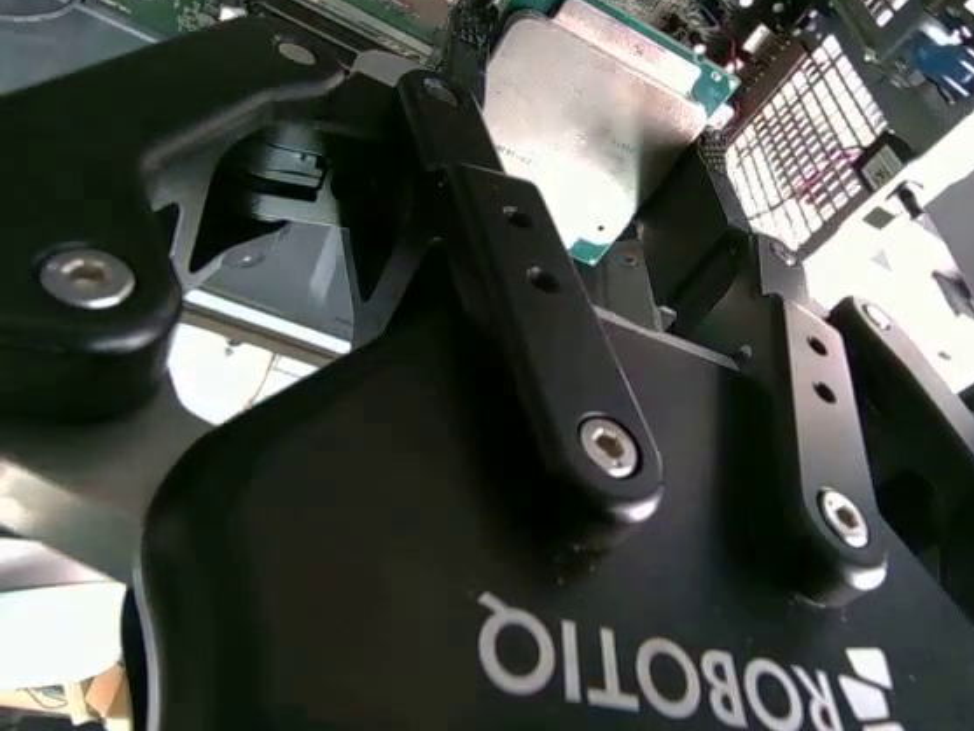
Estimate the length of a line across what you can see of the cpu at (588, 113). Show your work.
Actual size ≈ 4.6 cm
Endpoints: (498, 39), (662, 174)
Size in the image = sqrt((662 - 498)^2 + (174 - 39)^2) = 212 px
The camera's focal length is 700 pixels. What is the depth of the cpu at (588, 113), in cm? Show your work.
Depth = focal length * actual size / size in the image = 700 * 4.6 / 212 = 15.2 cm
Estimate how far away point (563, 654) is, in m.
0.06
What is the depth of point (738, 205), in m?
0.14
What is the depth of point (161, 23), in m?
0.32
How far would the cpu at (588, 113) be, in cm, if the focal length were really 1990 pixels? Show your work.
Depth = focal length * actual size / size in the image = 1990 * 4.6 / 212 = 43.2 cm
